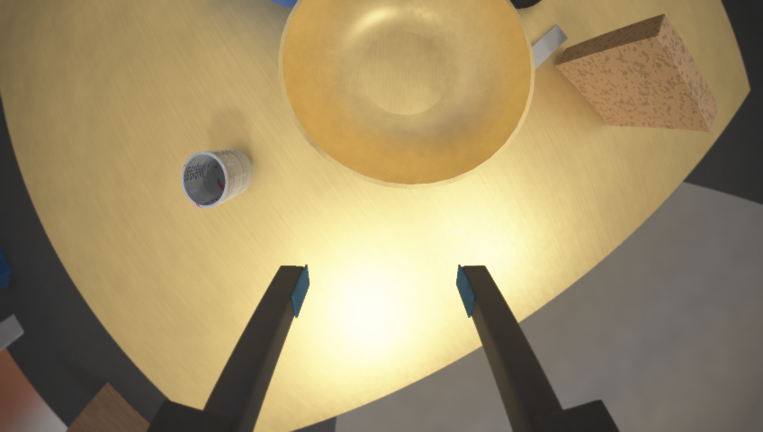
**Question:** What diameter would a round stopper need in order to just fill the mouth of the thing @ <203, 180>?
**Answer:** 3.6 cm

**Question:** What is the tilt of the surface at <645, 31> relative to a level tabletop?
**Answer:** 90°

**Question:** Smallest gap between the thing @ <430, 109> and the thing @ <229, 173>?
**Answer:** 5.8 cm

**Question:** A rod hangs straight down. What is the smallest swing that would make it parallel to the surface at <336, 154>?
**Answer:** 20°

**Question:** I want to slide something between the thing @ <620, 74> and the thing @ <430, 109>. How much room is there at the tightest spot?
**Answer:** 5.3 cm

